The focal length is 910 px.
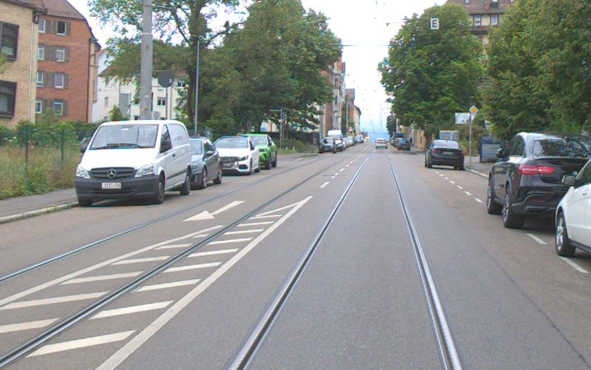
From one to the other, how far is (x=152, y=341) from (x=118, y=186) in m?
13.8

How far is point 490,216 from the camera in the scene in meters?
18.0

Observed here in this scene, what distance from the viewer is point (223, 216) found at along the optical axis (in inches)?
684

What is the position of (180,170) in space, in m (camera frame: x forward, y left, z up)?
(22.79, 2.82, 0.35)

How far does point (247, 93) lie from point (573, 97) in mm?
46868

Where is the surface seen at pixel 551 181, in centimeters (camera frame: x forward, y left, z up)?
(1529, -434, 5)

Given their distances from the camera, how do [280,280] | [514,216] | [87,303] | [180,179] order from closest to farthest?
[87,303]
[280,280]
[514,216]
[180,179]

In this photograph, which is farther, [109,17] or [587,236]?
[109,17]

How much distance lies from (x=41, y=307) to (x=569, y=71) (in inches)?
836

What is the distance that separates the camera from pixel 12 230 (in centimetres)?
1517

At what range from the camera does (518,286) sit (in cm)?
963

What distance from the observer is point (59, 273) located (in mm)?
10207

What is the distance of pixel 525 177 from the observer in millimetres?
15561

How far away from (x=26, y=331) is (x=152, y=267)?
355 centimetres

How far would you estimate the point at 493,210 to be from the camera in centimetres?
1909

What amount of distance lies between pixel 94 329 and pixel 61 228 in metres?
8.25

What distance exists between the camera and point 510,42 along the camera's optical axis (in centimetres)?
4388

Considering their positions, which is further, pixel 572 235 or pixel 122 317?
pixel 572 235

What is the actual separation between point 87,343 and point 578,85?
25281mm

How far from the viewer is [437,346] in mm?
6726

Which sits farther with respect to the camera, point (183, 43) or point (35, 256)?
point (183, 43)

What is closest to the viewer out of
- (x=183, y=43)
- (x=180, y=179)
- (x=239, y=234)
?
(x=239, y=234)

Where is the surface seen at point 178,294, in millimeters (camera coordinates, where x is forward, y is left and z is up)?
(8873, 1112, -987)
